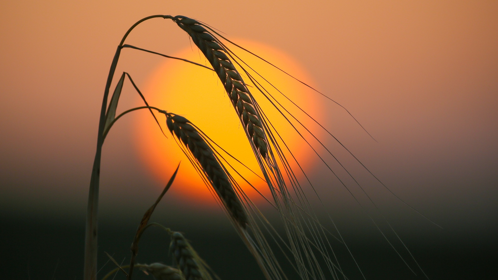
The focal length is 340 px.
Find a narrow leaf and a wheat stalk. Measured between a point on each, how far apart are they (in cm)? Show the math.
Narrow leaf: at (114, 103), depth ≈ 20.9 cm
Wheat stalk: at (228, 81), depth ≈ 18.9 cm
Difference across the image ≈ 7.3 cm
Depth difference = 20.9 − 18.9 = 2.0 cm
Straight-line distance = √(difference across the image² + depth difference²) = √(7.3² + 2.0²) = 7.6 cm
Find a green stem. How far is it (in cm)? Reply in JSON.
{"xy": [127, 112], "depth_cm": 17.8}
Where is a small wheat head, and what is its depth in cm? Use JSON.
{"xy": [208, 165], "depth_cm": 18.5}
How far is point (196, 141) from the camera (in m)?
0.185
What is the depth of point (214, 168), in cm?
18.4
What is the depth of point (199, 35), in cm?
19.0
